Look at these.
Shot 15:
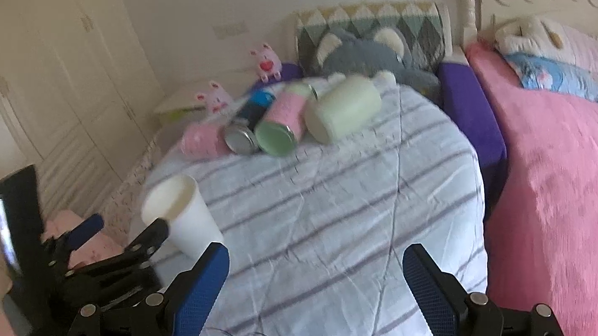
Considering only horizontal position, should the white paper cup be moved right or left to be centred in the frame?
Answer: right
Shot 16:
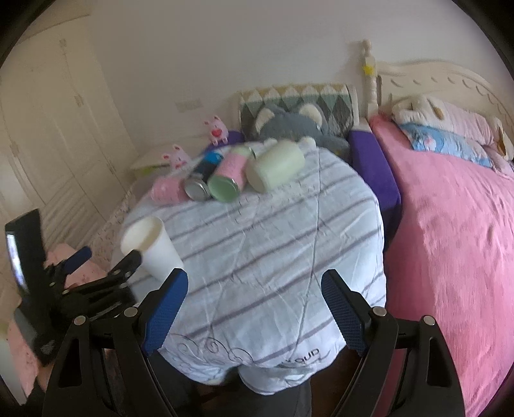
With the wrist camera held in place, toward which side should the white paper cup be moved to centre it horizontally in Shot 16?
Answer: right
